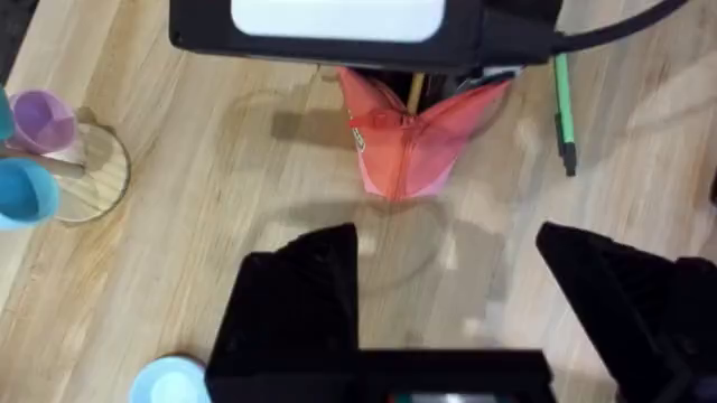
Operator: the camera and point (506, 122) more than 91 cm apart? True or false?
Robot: False.
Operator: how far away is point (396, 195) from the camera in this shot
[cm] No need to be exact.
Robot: 36 cm.
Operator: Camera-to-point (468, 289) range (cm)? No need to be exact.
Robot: 40 cm.
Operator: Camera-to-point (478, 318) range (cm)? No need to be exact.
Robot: 39 cm.
